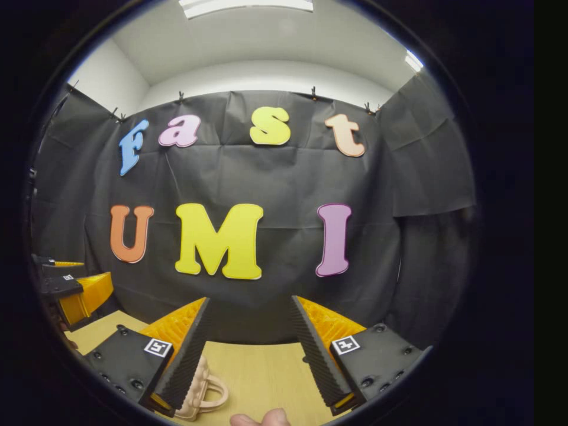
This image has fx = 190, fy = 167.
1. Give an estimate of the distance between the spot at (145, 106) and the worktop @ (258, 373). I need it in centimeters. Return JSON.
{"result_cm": 170.0}
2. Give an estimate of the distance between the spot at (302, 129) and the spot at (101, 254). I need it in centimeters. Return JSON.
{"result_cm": 111.9}
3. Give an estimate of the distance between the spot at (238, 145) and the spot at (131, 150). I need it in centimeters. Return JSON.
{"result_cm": 53.1}
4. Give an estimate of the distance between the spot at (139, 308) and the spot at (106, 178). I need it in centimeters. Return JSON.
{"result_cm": 72.1}
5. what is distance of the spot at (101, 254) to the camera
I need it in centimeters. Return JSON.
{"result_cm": 56.0}
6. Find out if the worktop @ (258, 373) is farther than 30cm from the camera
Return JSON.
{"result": true}
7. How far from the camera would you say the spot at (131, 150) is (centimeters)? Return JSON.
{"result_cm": 67.1}
